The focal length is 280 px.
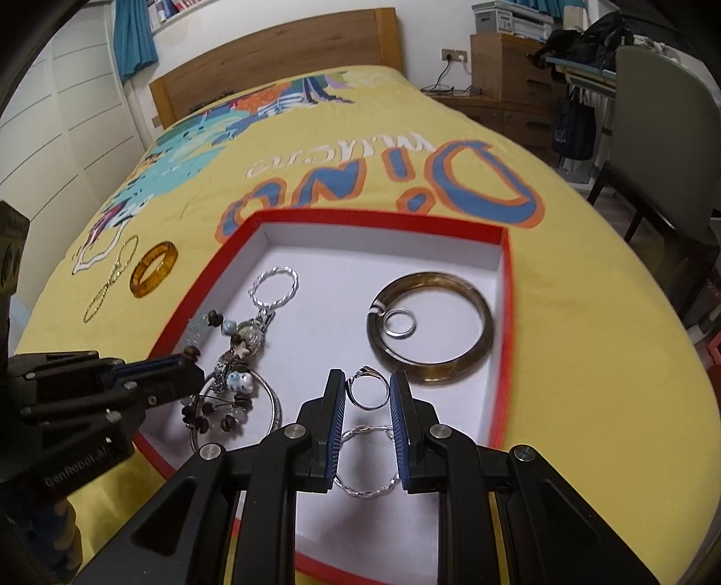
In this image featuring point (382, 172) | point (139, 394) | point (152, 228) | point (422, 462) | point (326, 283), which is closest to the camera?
point (422, 462)

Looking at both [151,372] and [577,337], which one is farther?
[577,337]

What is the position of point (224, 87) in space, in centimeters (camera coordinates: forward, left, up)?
(109.5, 84.7, 130.4)

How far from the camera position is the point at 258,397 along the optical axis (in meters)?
0.155

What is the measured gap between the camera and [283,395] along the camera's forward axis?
0.154 m

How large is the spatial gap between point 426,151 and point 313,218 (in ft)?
0.709

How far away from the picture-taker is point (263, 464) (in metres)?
0.062

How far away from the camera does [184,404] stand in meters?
0.151

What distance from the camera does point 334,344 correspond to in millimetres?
171

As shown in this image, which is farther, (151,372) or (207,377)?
(207,377)

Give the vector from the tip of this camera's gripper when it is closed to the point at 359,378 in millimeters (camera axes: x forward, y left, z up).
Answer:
(21, 5, -2)

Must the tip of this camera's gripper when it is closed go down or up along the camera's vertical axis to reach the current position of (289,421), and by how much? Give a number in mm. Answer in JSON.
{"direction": "down", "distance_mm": 28}

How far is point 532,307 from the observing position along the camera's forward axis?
16.1cm

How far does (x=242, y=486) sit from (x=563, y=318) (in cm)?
19.5

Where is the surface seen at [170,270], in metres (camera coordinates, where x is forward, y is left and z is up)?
(0.240, 0.209, 0.040)

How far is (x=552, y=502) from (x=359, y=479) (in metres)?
0.097

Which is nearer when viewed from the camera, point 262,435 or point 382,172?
point 262,435

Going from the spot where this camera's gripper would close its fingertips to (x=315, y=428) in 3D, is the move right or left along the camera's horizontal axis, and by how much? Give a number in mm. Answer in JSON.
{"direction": "left", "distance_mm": 18}

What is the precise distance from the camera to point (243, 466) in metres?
0.066

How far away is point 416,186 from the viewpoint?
0.253 m

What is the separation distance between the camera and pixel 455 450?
0.226 ft

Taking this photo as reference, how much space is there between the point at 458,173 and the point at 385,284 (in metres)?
0.184

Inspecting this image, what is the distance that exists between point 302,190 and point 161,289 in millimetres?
186

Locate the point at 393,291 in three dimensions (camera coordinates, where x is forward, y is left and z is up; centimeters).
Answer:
(17.9, -1.7, 1.1)

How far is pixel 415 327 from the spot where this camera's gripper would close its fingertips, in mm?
54

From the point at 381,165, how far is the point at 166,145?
4.355 feet

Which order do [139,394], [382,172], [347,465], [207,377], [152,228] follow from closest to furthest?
[139,394] → [347,465] → [207,377] → [382,172] → [152,228]
